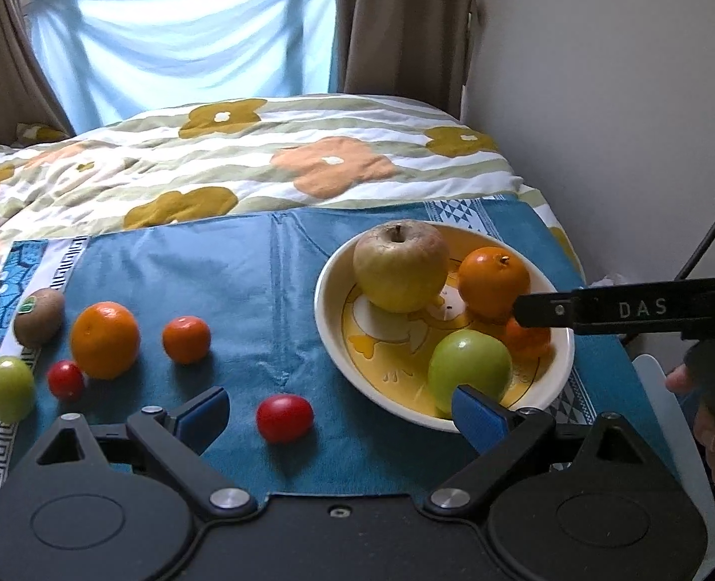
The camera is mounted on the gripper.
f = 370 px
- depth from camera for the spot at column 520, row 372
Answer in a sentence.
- The camera's distance to the spot at column 520, row 372 comes out to 26.2 centimetres.
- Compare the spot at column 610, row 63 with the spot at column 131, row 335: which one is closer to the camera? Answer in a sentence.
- In the comparison between the spot at column 610, row 63 and the spot at column 131, row 335, the closer to the camera is the spot at column 131, row 335.
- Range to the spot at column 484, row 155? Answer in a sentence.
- The distance from the camera to the spot at column 484, row 155 is 90.1 centimetres.
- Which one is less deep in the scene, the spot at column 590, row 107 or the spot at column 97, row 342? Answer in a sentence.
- Between the spot at column 590, row 107 and the spot at column 97, row 342, the one closer to the camera is the spot at column 97, row 342.
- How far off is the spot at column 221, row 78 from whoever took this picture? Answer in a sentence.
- The spot at column 221, row 78 has a depth from the camera of 130.8 centimetres.
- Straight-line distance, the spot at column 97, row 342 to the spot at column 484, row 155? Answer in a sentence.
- A straight line from the spot at column 97, row 342 to the spot at column 484, row 155 would be 94.4 centimetres long.
